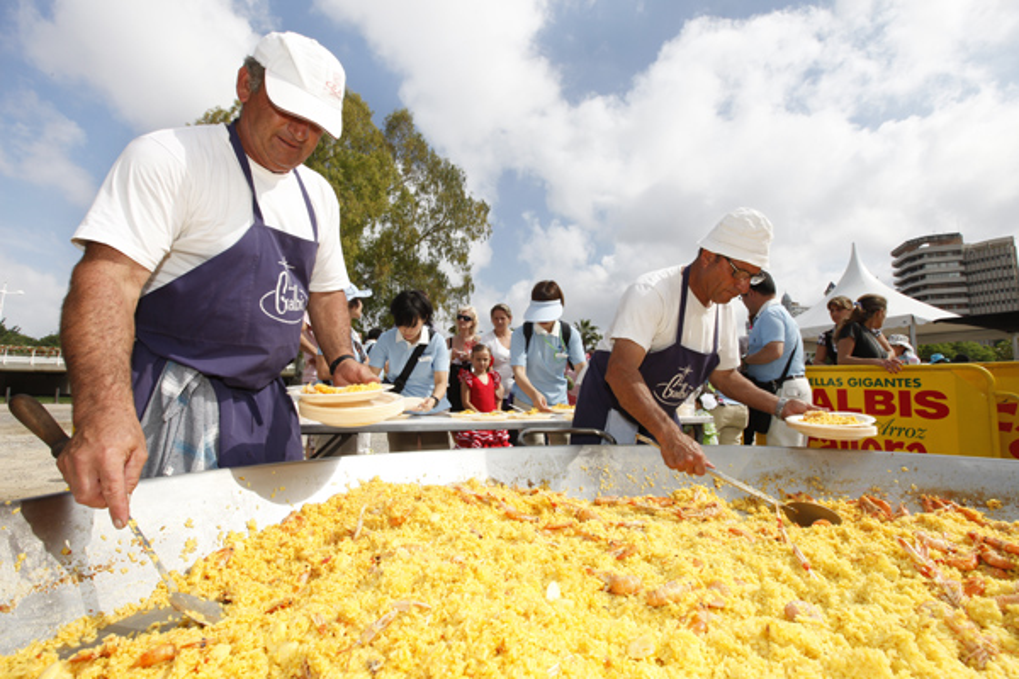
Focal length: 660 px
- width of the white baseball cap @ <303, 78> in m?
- 0.16 m
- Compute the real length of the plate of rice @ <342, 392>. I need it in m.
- 0.19 m
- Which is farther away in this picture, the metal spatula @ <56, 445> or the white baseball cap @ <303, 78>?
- The white baseball cap
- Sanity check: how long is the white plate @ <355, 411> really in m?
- 0.21 m
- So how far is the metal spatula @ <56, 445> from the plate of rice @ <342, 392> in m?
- 0.50 m
